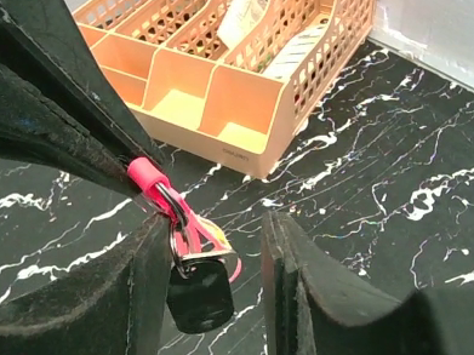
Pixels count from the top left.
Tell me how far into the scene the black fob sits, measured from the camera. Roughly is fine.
Looking through the camera, the black fob is about 15 centimetres away.
